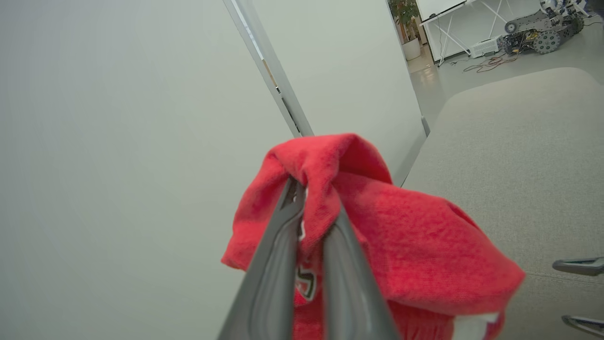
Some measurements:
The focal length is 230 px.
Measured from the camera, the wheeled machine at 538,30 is 211.9 cm away.
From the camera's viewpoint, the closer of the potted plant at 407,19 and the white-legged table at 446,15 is the white-legged table.
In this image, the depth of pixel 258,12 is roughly 67.8 cm.
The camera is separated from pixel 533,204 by 43.0 cm.
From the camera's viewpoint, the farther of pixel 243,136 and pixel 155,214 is pixel 243,136.
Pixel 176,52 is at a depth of 51.3 cm.
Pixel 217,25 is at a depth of 58.9 cm.
